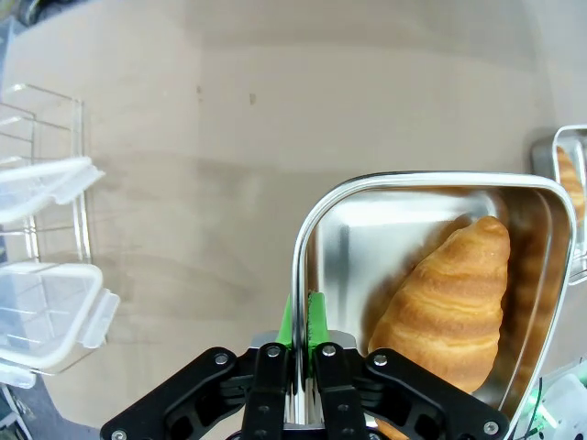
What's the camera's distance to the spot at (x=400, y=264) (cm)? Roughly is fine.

about 17 cm

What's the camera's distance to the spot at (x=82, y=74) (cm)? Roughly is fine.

about 32 cm

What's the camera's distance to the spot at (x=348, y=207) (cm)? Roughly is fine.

about 17 cm

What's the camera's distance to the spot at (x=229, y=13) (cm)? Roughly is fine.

about 31 cm

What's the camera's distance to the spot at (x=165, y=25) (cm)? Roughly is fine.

about 31 cm

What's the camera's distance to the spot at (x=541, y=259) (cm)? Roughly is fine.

about 14 cm

